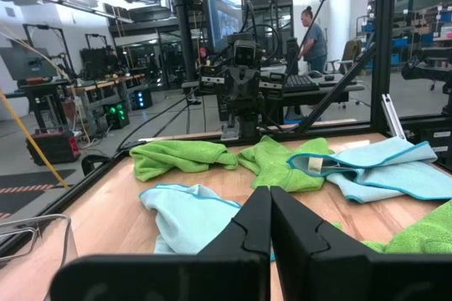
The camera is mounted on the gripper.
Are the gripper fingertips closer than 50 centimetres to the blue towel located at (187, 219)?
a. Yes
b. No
a
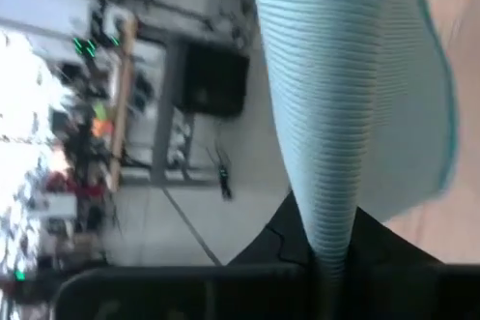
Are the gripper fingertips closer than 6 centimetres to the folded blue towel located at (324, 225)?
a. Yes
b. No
a
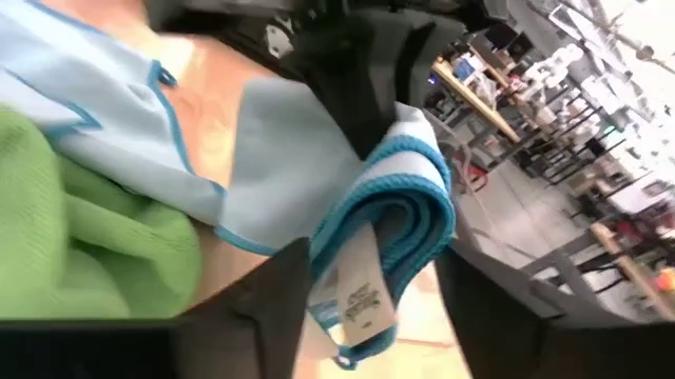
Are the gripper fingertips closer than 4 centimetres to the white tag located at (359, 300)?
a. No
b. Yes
b
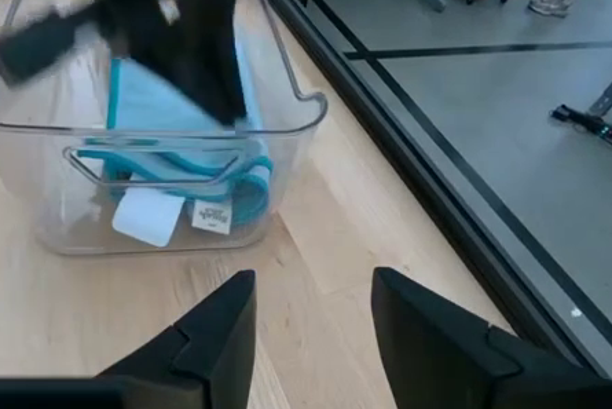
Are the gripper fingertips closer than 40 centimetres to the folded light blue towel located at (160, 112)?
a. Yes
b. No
a
